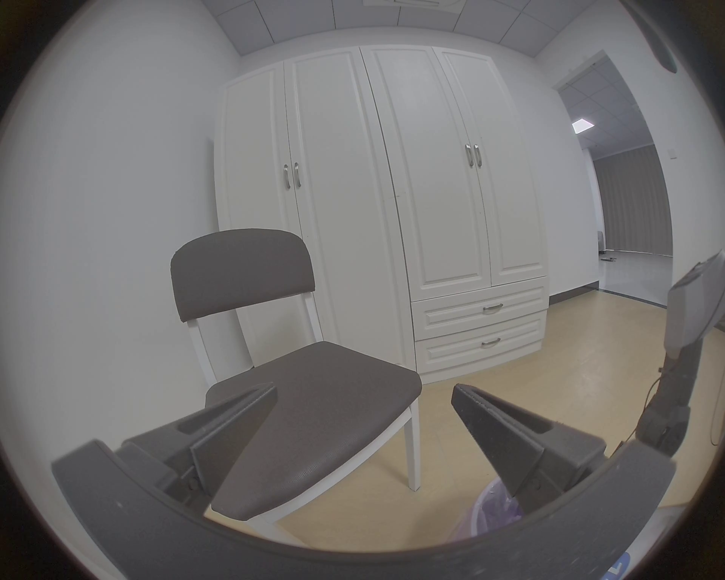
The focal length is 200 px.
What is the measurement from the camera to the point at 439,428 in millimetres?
628

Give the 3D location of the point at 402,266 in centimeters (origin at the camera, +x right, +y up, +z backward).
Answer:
(16.5, 9.9, -79.1)

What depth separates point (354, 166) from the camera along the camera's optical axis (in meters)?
0.715

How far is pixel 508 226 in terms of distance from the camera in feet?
2.480

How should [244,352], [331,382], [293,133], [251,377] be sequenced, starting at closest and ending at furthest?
[331,382]
[251,377]
[293,133]
[244,352]

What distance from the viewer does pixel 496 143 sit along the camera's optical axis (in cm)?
67.7

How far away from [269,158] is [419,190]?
65.6 cm

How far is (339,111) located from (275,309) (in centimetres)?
91.9

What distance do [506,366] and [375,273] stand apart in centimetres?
86.2

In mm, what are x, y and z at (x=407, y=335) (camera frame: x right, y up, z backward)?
(200, -196, -847)

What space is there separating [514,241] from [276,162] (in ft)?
3.726

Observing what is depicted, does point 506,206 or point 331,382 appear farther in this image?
point 506,206

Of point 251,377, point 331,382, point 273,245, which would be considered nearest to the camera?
point 331,382

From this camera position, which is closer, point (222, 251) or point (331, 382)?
point (331, 382)

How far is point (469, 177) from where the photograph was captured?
0.718 meters

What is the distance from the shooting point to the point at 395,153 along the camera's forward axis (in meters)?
0.702

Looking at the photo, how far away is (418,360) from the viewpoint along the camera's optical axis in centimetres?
87.4

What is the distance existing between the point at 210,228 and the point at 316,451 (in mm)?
1241

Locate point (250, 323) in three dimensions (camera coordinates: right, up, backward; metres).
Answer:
(-0.521, -0.149, -0.832)

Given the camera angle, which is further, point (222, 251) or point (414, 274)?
point (414, 274)

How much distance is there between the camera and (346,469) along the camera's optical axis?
0.775 feet

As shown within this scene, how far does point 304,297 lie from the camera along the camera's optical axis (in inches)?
23.66

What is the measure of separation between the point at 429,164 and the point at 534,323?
969 millimetres
